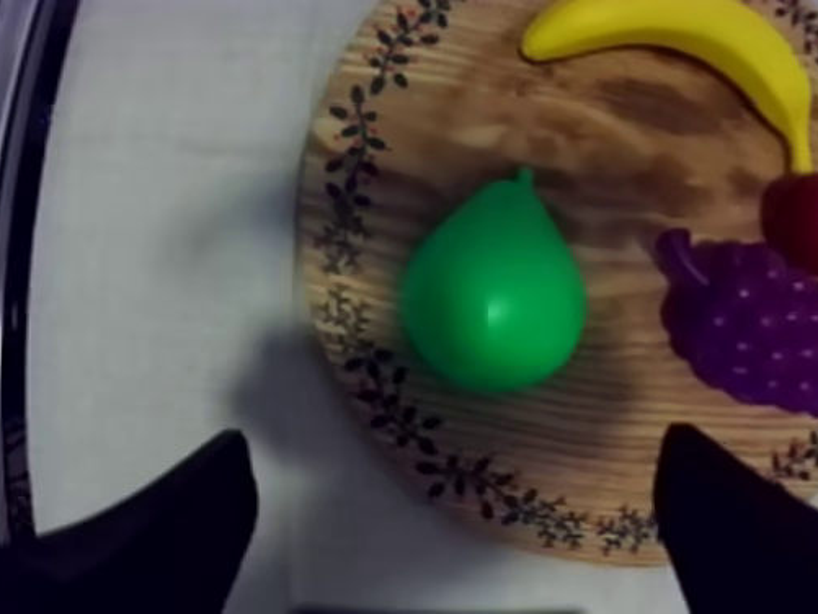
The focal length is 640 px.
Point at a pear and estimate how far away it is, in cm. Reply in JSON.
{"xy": [495, 298], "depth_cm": 19.8}
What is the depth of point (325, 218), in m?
0.238
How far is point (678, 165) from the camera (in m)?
0.266
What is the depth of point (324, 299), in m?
0.237
